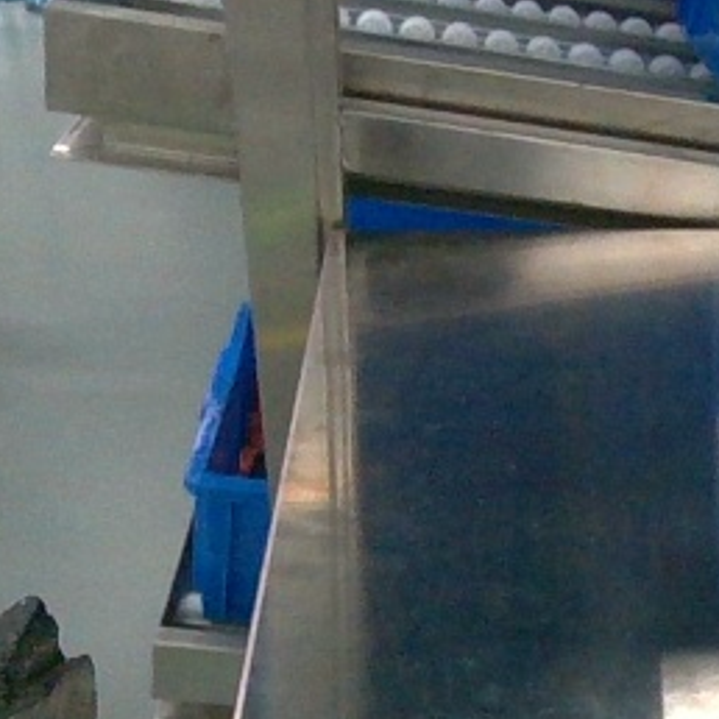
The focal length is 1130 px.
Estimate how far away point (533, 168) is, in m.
0.725
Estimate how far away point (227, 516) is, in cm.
96.1
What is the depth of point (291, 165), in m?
0.701
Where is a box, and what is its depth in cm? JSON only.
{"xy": [232, 528], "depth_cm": 96.7}
